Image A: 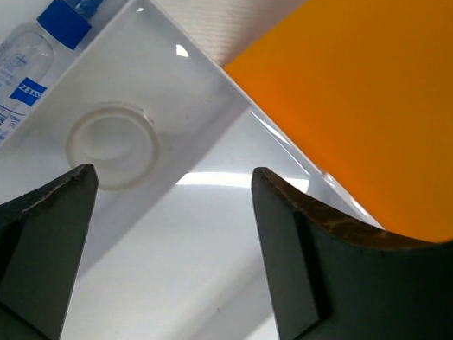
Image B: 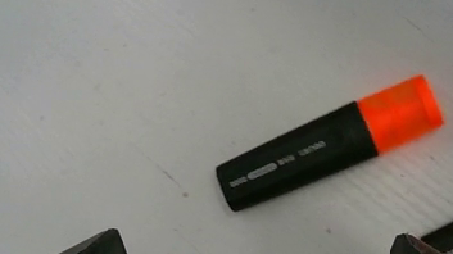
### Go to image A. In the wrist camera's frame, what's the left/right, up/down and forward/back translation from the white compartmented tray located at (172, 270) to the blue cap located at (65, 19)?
0.051 meters to the left, 0.148 meters up, 0.063 meters back

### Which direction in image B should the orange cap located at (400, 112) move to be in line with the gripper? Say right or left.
left

